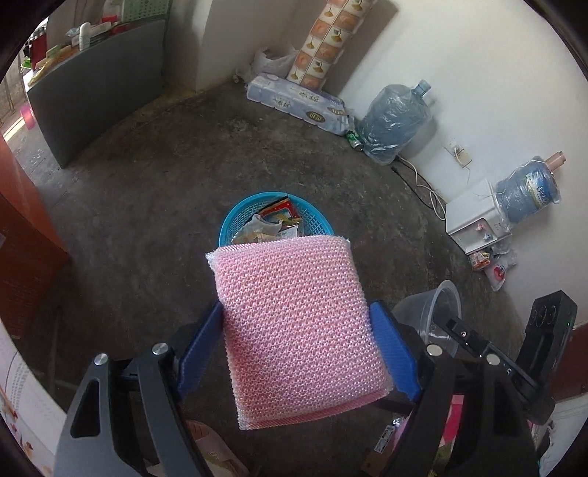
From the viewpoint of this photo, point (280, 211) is 50.5 cm away.
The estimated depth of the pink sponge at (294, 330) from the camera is 10.6 cm.
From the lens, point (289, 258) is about 12.6 cm away.
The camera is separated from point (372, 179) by 96.7 cm.
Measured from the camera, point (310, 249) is 13.1 cm away.
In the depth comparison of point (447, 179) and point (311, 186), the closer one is point (311, 186).
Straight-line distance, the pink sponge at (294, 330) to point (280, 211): 41.7 cm.
